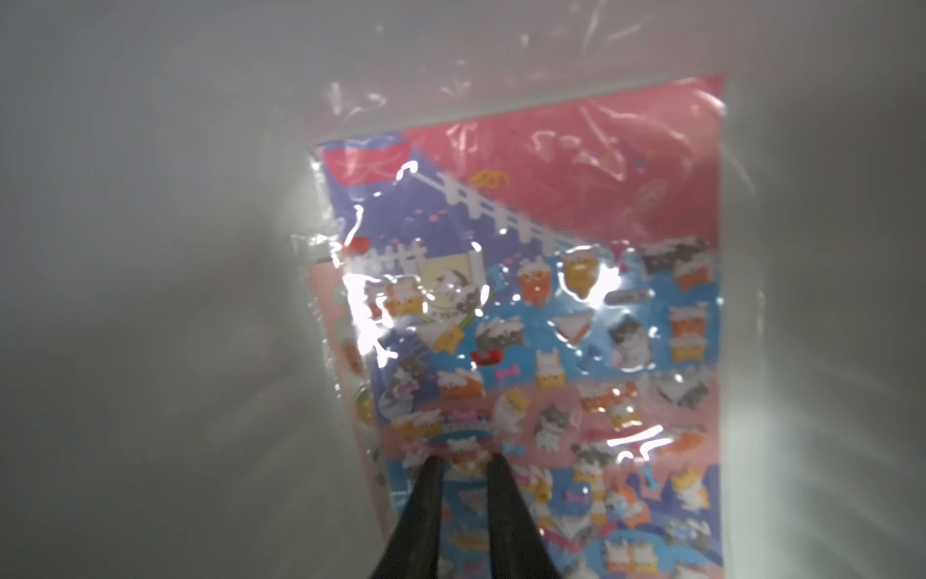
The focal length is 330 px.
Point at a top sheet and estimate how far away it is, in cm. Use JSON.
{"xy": [550, 351], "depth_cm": 9.2}
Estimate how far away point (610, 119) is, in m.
0.080
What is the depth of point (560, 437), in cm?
9.4
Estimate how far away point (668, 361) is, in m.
0.092
